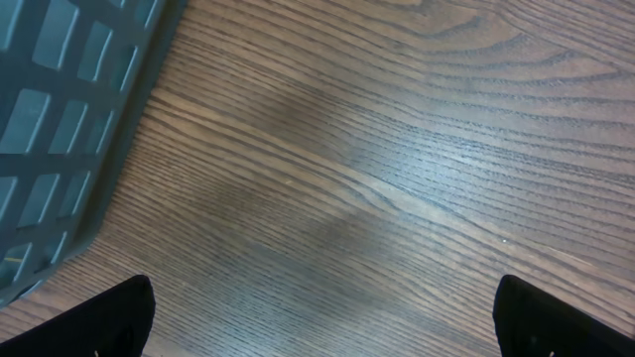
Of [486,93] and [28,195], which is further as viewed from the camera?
[486,93]

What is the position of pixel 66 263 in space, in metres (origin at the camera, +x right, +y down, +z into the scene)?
(-0.180, 0.059, 0.227)

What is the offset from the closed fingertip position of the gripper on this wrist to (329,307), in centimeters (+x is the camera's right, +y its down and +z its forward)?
(0.8, 5.3, 12.2)

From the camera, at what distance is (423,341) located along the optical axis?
0.704 feet

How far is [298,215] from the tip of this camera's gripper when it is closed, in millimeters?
122

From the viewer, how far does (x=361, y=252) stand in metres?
0.21

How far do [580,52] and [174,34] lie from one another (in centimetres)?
26.5

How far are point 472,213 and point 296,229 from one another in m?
0.12

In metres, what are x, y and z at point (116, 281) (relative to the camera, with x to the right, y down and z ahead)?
(-0.143, 0.072, 0.225)

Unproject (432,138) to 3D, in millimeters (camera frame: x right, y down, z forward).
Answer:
(73, -27, 210)

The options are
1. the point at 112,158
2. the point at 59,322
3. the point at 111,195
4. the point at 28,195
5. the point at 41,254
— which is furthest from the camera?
the point at 111,195

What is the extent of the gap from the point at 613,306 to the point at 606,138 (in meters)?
0.11

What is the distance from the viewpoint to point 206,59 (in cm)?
21.6

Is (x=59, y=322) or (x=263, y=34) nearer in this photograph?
(x=59, y=322)

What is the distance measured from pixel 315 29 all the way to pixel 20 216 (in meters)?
0.19

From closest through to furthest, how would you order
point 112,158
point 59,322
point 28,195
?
point 59,322 < point 28,195 < point 112,158

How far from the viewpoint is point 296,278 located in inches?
8.58

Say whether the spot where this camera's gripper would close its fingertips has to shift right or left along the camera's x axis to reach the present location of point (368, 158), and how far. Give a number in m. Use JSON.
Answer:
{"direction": "right", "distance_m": 0.033}

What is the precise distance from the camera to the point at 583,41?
0.664ft

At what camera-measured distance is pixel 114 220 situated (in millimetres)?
224

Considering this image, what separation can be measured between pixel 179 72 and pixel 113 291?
0.572ft

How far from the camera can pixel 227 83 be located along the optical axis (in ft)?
0.71

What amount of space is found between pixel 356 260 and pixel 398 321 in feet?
0.16

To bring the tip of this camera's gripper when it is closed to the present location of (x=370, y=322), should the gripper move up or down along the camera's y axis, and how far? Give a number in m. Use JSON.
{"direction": "down", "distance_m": 0.063}

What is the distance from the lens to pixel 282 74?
0.21 meters

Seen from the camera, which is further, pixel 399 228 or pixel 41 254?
pixel 399 228

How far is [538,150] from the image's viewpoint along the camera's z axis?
0.21 m
